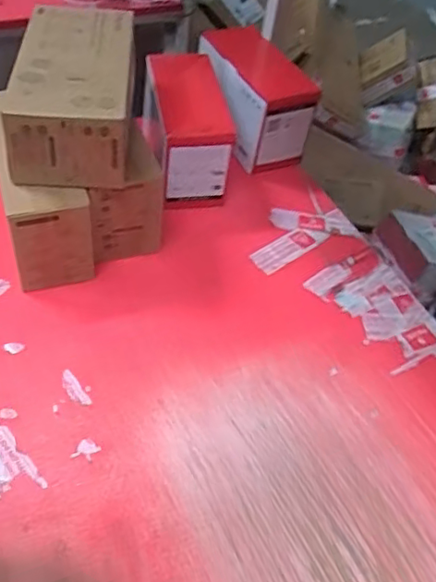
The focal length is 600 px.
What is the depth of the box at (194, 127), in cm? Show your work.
Opposite edges: (188, 53), (188, 201)
Physical span ≈ 25.0 cm
Span in pixels = 201 − 53 = 148 px
Distance = focal length × physical span ÷ span in pixels = 600 × 25.0 ÷ 148 = 101.4 cm
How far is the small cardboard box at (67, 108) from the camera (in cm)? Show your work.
Opposite edges: (67, 5), (67, 186)
Physical span ≈ 25.2 cm
Span in pixels = 186 − 5 = 181 px
Distance = focal length × physical span ÷ span in pixels = 600 × 25.2 ÷ 181 = 83.5 cm
